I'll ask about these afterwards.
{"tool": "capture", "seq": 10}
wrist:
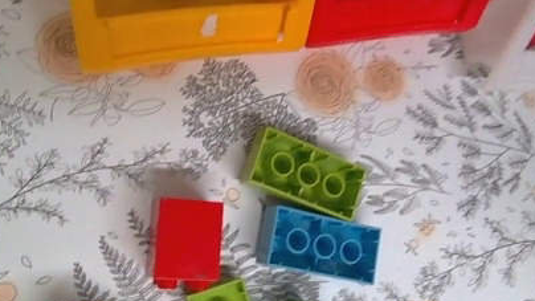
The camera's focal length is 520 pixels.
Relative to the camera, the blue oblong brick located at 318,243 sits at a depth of 28.3 cm.
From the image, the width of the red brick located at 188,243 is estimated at 3.2 cm.
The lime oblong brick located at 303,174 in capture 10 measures 3.4 cm across.
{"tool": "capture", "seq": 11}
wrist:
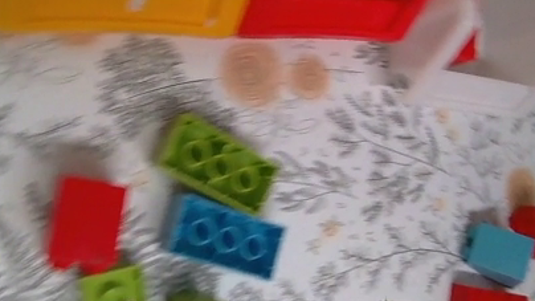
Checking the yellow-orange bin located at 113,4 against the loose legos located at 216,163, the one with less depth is the yellow-orange bin.
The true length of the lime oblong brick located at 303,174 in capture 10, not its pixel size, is 6.6 cm.
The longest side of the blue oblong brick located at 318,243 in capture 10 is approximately 6.8 cm.
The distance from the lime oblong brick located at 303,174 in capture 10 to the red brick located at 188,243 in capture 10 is 7.8 cm.
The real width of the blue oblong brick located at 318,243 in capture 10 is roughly 3.1 cm.
